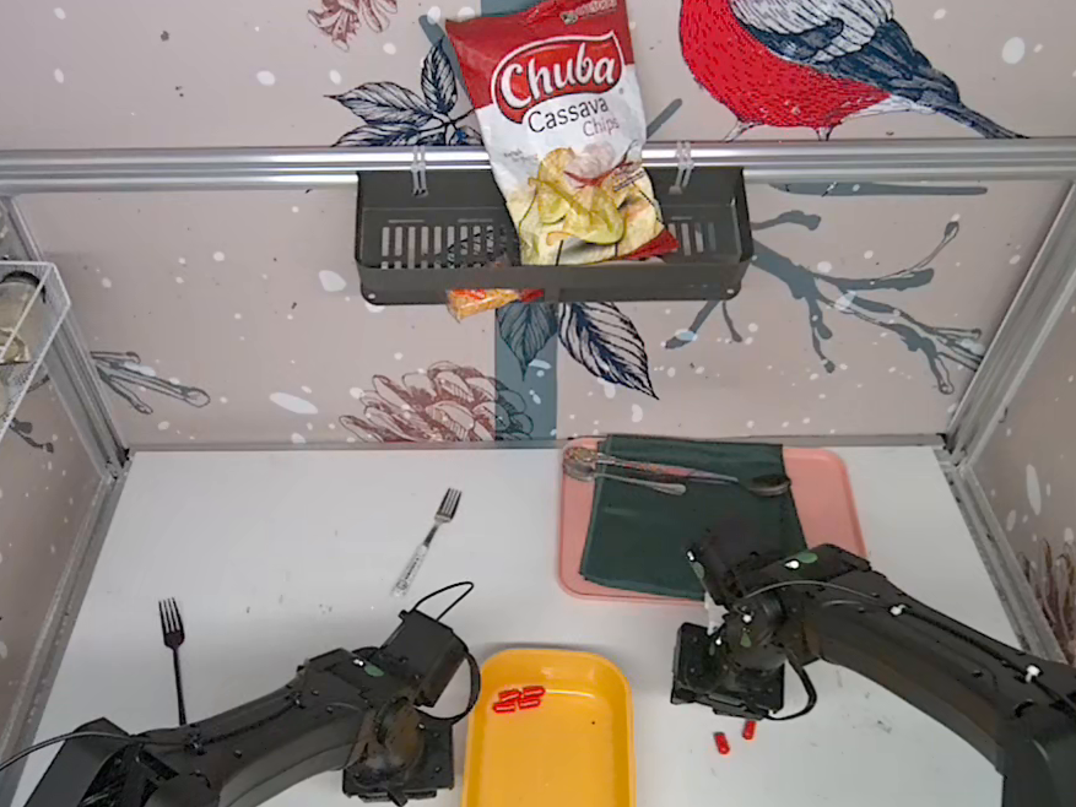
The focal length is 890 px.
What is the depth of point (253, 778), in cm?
52.8
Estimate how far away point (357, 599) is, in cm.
107.6
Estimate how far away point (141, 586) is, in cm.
110.3
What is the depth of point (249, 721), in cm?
56.1
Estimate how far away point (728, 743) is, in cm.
94.8
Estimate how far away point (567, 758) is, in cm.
93.2
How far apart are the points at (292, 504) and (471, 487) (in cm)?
23.6
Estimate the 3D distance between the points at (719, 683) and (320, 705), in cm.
37.4
